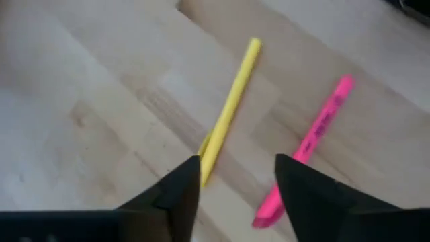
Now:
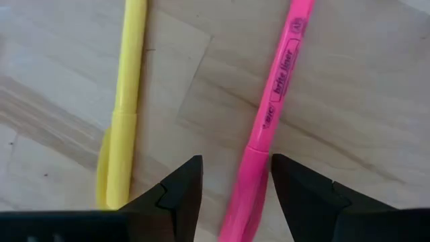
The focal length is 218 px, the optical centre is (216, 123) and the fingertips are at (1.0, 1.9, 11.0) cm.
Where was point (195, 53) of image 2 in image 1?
[271, 100]
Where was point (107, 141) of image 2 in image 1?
[207, 137]
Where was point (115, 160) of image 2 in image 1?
[210, 149]
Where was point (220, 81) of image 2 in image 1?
[283, 118]
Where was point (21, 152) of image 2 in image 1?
[155, 130]
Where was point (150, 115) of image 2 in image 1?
[235, 129]
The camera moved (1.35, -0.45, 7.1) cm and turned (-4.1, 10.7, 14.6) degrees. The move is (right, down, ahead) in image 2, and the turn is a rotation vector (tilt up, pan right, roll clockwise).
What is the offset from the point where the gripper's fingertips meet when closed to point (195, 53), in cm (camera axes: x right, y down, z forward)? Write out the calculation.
Same point in image 1: (271, 100)
Lens distortion: small
Corrected for the turn = (271, 100) rotated by (4.1, -10.7, -14.6) degrees = (221, 77)
Disparity in x = 221 - 195 = 26 px
Pixels from centre = 221 - 216 = 5 px
Depth = (focal length * move right - pixels from centre * move ahead) / disparity = (218 * 1.35 - 5 * 7.1) / 26 = (294.3 - 35.5) / 26 = 258.8 / 26 = 10.0 cm
Right of the camera = (x - centre x) * depth / focal length = (195 - 216) * 10.0 / 218 = -1.0 cm
Down from the camera = (y - centre y) * depth / focal length = (53 - 123) * 10.0 / 218 = -3.2 cm
Offset = (right, down, depth) - fingertips = (-1.0, -3.2, 10.0) - (1.0, 1.9, 11.0) = (-2.0, -5.1, -1.0) cm
Between the fingers? no
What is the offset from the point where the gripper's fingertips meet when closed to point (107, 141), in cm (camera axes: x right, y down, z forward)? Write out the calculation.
Same point in image 1: (207, 137)
Lens distortion: small
Corrected for the turn = (207, 137) rotated by (4.1, -10.7, -14.6) degrees = (168, 129)
Disparity in x = 168 - 107 = 61 px
Pixels from centre = 168 - 216 = -48 px
Depth = (focal length * move right - pixels from centre * move ahead) / disparity = (218 * 1.35 - (-48) * 7.1) / 61 = (294.3 - (-340.8)) / 61 = 635.1 / 61 = 10.4 cm
Right of the camera = (x - centre x) * depth / focal length = (107 - 216) * 10.4 / 218 = -5.2 cm
Down from the camera = (y - centre y) * depth / focal length = (141 - 123) * 10.4 / 218 = 0.9 cm
Offset = (right, down, depth) - fingertips = (-5.2, 0.9, 10.4) - (1.0, 1.9, 11.0) = (-6.2, -1.0, -0.6) cm
Between the fingers? no
